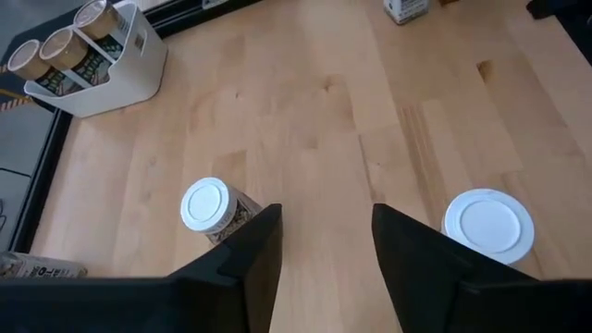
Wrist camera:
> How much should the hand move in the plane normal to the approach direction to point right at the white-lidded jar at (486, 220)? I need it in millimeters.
The gripper should go 95 mm right and 29 mm down.
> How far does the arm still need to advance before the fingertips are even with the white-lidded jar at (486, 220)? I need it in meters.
Approx. 0.051 m.
